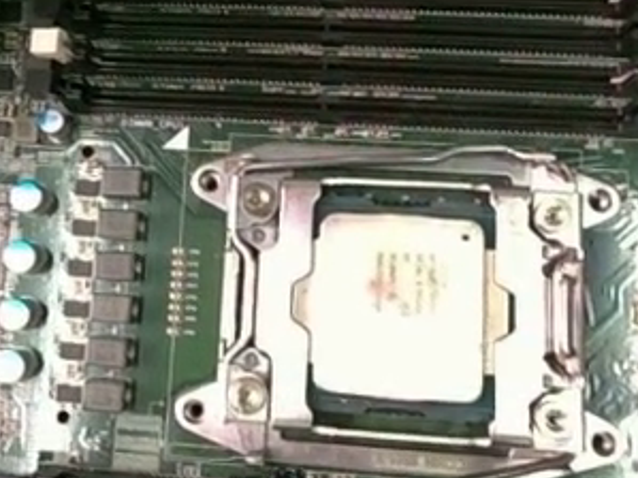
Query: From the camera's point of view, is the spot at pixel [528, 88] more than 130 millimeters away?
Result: Yes.
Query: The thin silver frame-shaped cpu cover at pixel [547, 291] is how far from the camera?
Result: 205 millimeters.
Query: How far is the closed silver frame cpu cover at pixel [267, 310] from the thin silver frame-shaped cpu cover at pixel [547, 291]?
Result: 64 millimeters.
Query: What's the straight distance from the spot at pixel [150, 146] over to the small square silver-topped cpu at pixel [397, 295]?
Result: 71 millimeters.
